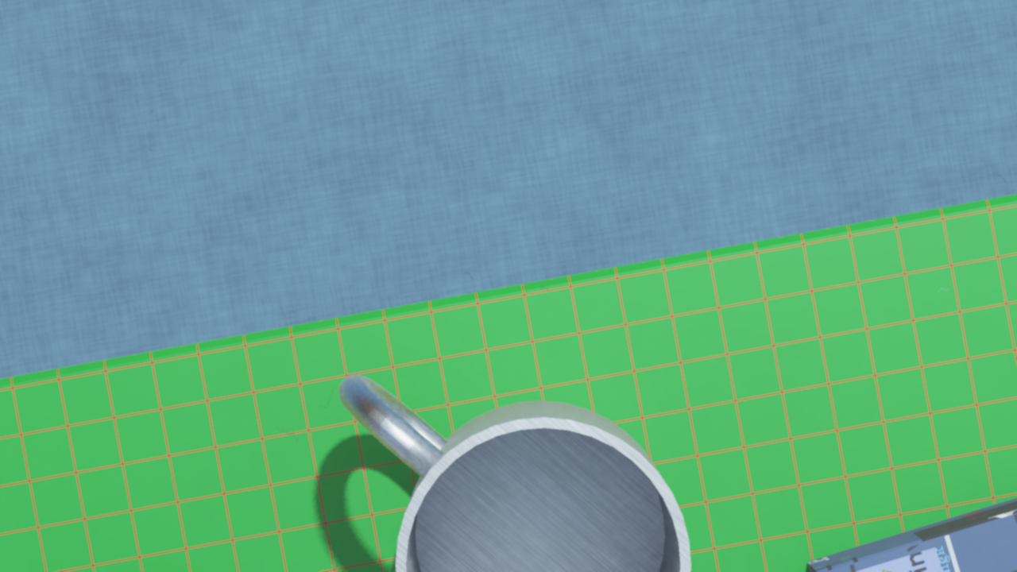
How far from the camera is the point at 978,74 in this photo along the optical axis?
212.1 centimetres

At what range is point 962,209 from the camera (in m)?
1.203

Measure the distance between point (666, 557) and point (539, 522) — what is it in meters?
0.046

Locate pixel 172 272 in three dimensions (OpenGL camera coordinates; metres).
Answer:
(-0.190, 0.007, -2.122)

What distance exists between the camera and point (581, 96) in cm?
212.1

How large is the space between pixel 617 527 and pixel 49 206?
0.975 meters

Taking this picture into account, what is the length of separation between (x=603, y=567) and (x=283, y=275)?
0.941 meters

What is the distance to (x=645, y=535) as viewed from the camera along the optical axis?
1.200 metres

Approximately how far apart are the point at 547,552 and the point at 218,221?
0.947 metres

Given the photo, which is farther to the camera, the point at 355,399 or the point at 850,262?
the point at 850,262

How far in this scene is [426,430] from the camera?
46.19 inches

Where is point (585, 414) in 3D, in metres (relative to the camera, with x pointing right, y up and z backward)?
(0.024, -0.040, -1.160)

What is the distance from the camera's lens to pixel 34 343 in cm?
212.3

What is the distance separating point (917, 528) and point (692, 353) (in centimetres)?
9.1

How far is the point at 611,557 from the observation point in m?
1.200

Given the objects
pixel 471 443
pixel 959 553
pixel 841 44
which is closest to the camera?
pixel 471 443

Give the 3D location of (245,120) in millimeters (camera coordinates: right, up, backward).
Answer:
(-148, 93, -2121)

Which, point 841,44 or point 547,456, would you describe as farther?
point 841,44

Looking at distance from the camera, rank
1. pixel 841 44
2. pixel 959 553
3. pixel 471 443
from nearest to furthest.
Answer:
pixel 471 443
pixel 959 553
pixel 841 44

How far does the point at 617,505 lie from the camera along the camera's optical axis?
1.200 metres

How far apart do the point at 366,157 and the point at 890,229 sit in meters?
0.942

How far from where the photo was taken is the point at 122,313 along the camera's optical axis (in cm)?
212.3

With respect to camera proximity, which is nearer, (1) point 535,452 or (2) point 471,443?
(2) point 471,443
